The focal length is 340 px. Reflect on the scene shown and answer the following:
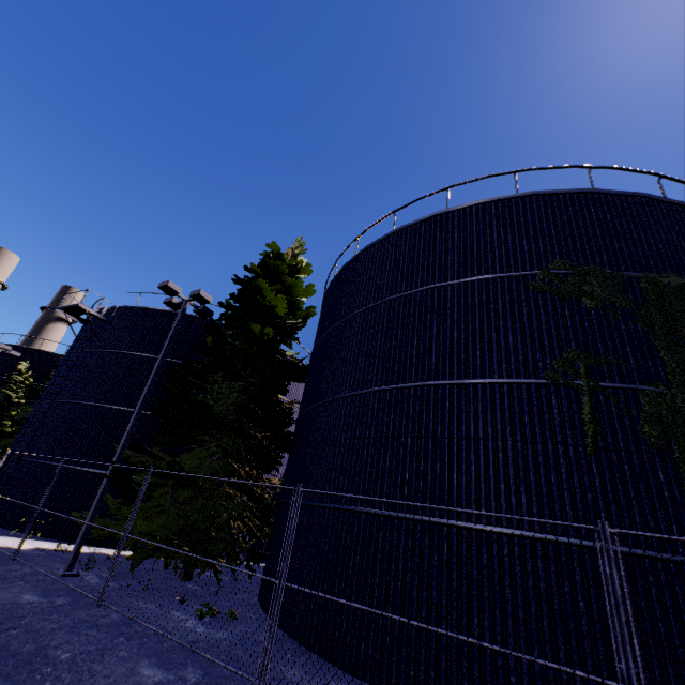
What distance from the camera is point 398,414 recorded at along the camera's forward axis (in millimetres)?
8844

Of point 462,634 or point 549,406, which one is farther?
point 549,406

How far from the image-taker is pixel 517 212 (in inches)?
401

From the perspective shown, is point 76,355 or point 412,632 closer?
point 412,632

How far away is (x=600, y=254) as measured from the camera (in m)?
8.91

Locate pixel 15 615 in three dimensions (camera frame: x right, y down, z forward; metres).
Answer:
(-6.61, 5.53, 6.92)

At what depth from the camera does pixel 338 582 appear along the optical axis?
7855 mm

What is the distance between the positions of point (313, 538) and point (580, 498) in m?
6.29

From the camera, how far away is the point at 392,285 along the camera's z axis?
36.9 ft

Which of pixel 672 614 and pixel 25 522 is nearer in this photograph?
pixel 672 614

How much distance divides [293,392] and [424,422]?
16.1m

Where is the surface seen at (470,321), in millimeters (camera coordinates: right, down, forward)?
(3370, -550, 9023)

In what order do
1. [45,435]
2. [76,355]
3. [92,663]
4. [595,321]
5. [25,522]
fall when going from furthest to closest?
[76,355] → [45,435] → [25,522] → [595,321] → [92,663]

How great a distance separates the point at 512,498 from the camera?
6785 mm

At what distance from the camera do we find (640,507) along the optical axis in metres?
6.21

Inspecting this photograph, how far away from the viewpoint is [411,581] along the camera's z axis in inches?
271

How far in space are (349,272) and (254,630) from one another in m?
11.6

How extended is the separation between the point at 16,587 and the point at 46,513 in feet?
29.6

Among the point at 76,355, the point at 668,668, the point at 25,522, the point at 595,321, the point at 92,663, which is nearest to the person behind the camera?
the point at 668,668

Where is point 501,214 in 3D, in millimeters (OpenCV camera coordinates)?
(4804, -3866, 10352)

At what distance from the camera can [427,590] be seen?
21.9 feet

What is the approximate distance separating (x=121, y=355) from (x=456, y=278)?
18539mm

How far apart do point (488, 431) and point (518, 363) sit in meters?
1.81
